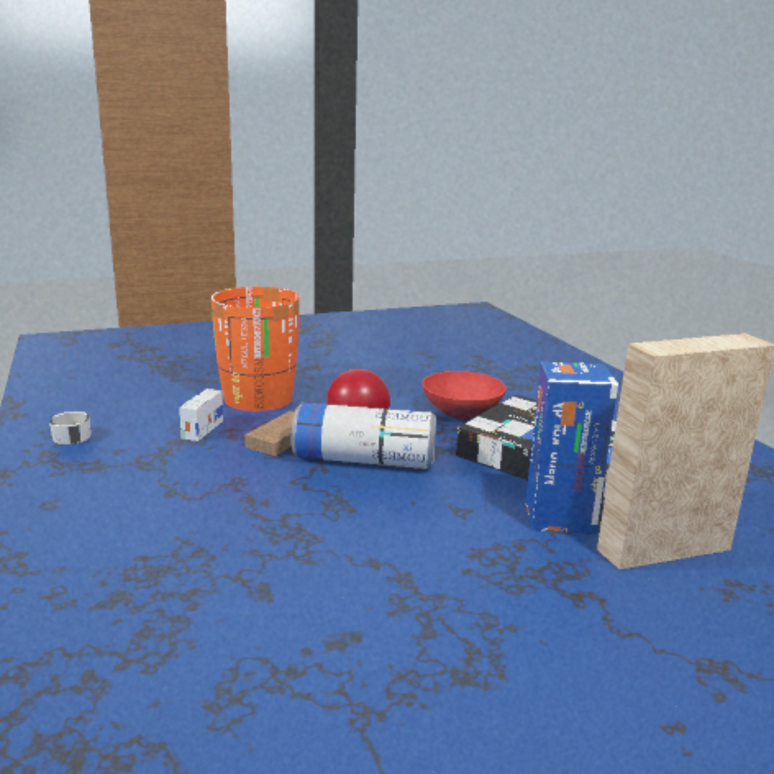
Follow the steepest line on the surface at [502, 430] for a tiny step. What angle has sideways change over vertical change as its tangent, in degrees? About 89 degrees.
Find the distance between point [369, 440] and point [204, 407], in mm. About 185 millimetres.
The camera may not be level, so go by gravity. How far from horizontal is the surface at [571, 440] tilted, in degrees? About 90 degrees.
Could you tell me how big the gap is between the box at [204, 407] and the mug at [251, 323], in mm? About 32 millimetres.
